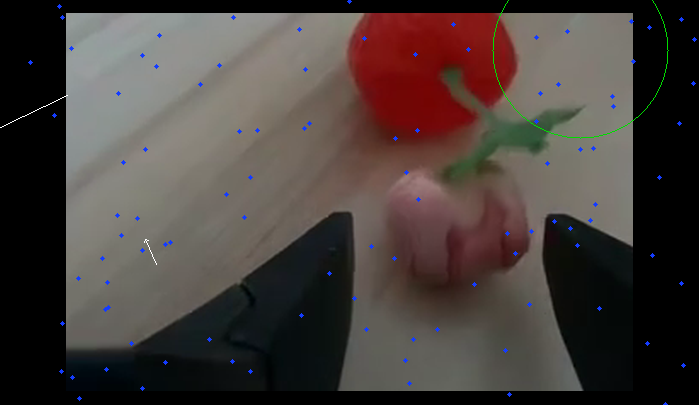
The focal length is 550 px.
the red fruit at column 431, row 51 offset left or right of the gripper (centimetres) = left: 0.3
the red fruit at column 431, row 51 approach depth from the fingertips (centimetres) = 2.5
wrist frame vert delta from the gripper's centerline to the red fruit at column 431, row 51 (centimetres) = up: 3.4
